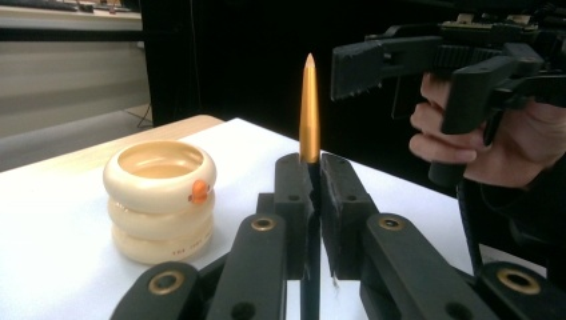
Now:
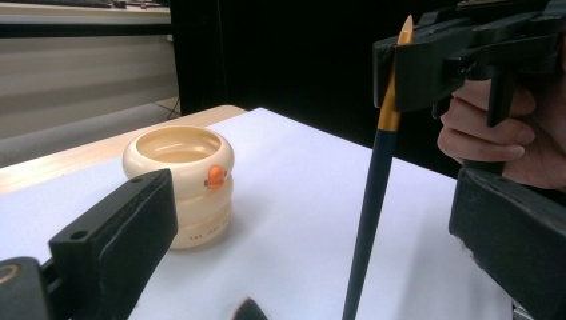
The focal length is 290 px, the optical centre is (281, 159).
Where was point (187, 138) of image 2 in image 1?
[168, 152]
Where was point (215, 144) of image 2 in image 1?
[197, 158]
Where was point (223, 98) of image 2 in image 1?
[197, 106]
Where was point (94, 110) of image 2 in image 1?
[57, 117]
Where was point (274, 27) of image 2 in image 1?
[248, 37]
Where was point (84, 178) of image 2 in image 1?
[56, 193]
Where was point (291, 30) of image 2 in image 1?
[265, 40]
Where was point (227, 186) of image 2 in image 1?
[210, 200]
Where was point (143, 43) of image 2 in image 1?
[112, 49]
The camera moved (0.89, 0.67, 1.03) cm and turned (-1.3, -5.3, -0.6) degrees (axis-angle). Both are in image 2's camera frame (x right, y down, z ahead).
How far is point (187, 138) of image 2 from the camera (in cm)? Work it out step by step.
Same point in image 1: (168, 152)
Lens distortion: small
Without the rotation = (168, 152) rotated by (1.3, 5.3, 0.6) degrees = (198, 145)
Parallax in x = 198 - 187 = 11 px
Pixels from centre = 198 - 281 = -83 px
Depth = (focal length * move right - pixels from centre * move ahead) / parallax = (290 * 0.89 - (-83) * 1.03) / 11 = (258.1 - (-85.49)) / 11 = 343.59 / 11 = 31.2 cm
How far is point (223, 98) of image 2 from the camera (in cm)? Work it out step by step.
Same point in image 1: (197, 106)
Lens distortion: small
Without the rotation = (197, 106) rotated by (1.3, 5.3, 0.6) degrees = (226, 100)
Parallax in x = 226 - 223 = 3 px, too small to triangulate
Depth by eye ~ 155.8 cm
